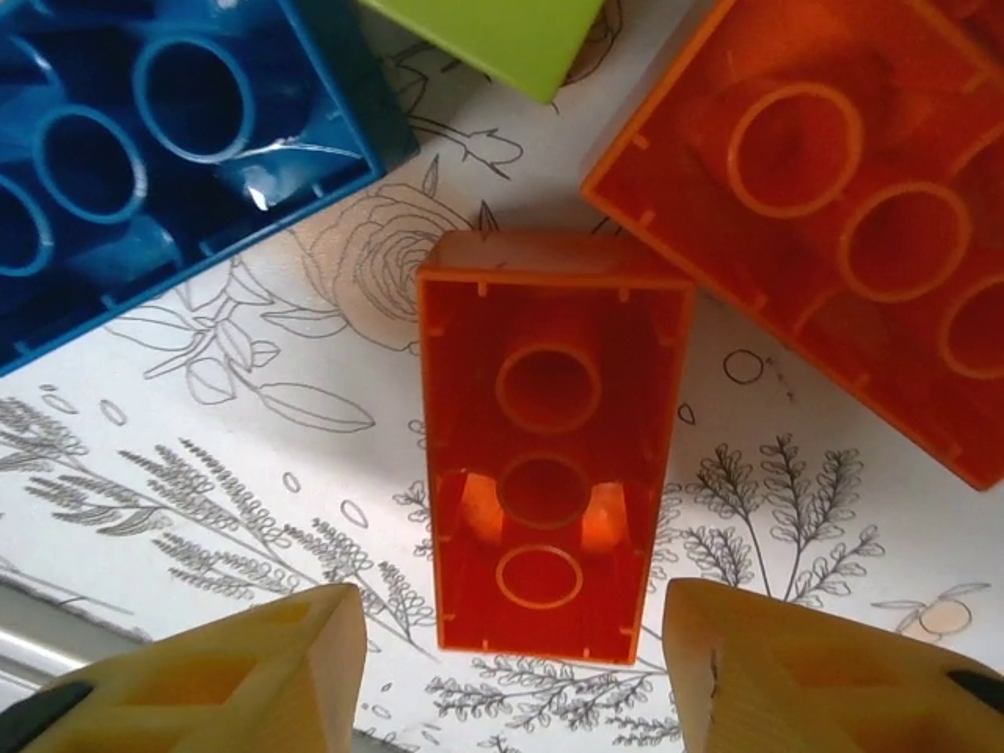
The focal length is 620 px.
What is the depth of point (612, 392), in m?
0.086
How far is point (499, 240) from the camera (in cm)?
8.5
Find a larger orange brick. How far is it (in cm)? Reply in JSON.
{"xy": [847, 206], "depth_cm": 6.6}
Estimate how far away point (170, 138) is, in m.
0.066
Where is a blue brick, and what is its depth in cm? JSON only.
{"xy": [143, 141], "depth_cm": 6.8}
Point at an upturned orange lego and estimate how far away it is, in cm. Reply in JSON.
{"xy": [548, 444], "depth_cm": 8.2}
